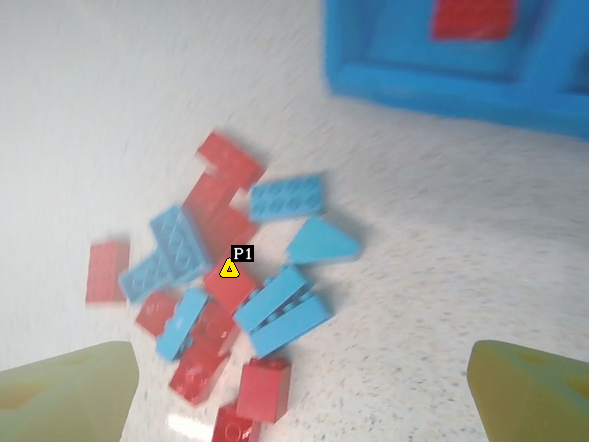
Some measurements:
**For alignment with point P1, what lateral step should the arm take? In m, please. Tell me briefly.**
0.057 metres left, more or less.

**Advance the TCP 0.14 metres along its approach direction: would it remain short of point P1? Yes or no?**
yes

